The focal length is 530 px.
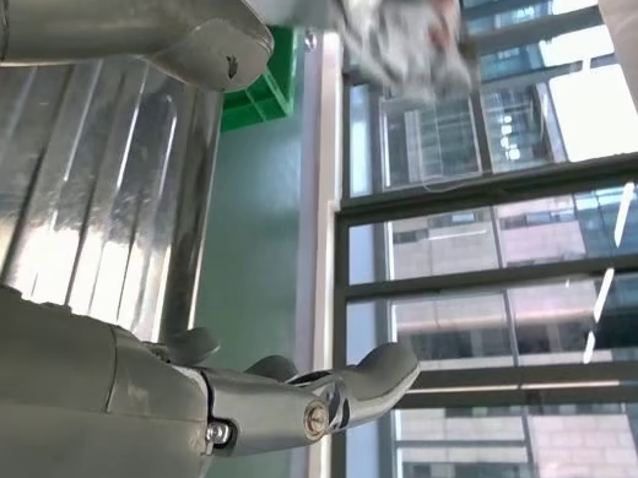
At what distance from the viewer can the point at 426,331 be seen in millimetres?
3036

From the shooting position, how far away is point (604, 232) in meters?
2.896

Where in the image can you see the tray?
[73, 182]

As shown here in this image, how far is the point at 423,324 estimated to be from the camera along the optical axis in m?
3.056

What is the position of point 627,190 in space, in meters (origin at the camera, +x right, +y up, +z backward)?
(1.624, 0.258, -2.926)

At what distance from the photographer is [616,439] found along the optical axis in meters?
2.513

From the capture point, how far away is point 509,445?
2659mm

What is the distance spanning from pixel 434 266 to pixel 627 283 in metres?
0.954

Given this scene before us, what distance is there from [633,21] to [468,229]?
1.328 m

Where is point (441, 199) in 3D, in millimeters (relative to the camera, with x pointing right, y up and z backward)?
(724, 240, -3248)

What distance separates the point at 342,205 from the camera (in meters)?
3.393

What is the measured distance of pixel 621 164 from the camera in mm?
2939

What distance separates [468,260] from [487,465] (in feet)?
3.561

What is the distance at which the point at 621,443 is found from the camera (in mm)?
2500

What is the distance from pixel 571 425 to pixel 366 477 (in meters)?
1.039
